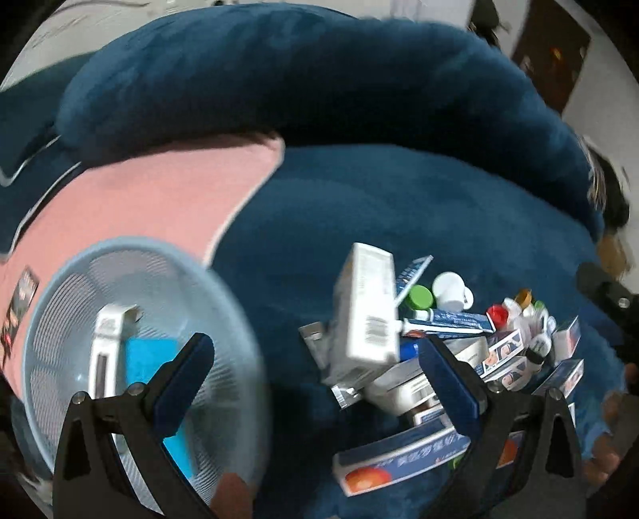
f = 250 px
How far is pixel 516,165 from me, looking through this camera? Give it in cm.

41

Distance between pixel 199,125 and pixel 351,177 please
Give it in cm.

29

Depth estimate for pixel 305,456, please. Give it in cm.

16

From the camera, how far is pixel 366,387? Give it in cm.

18

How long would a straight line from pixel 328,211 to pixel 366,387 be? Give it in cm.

23

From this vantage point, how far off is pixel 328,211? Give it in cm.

32

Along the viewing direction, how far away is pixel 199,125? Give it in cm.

35

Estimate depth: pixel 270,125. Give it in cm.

39

